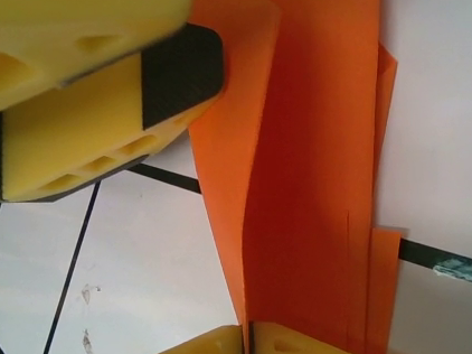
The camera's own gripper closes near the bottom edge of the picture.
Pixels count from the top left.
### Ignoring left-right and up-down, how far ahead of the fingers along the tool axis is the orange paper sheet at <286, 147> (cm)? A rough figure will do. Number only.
3

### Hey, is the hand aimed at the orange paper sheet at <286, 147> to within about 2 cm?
no

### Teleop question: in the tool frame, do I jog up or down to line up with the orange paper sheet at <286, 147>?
up

